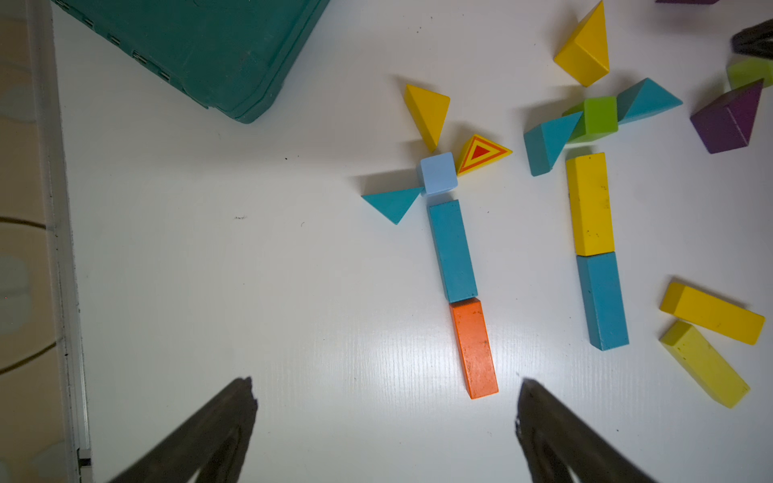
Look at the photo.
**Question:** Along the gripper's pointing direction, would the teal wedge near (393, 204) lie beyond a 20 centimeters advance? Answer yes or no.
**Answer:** no

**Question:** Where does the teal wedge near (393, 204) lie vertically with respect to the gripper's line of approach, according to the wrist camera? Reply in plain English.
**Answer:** The up/down move of the end effector in its own frame that lines it up with the teal wedge near (393, 204) is 0.6 centimeters up.

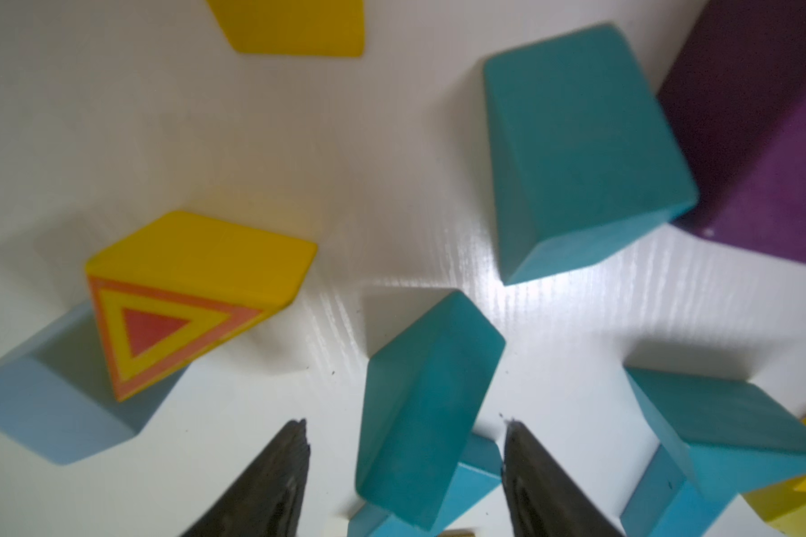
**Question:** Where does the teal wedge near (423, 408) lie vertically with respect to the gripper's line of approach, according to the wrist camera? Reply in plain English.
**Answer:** The up/down move of the end effector in its own frame that lines it up with the teal wedge near (423, 408) is 1.9 centimeters up.

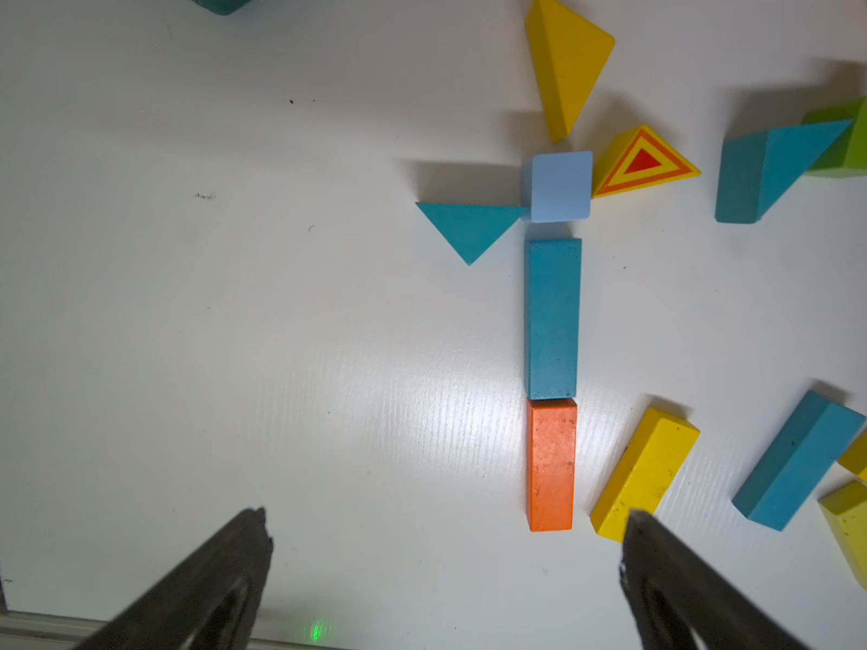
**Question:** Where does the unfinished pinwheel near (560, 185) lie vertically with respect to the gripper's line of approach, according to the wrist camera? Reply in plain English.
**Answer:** The up/down move of the end effector in its own frame that lines it up with the unfinished pinwheel near (560, 185) is 6.4 centimeters up.

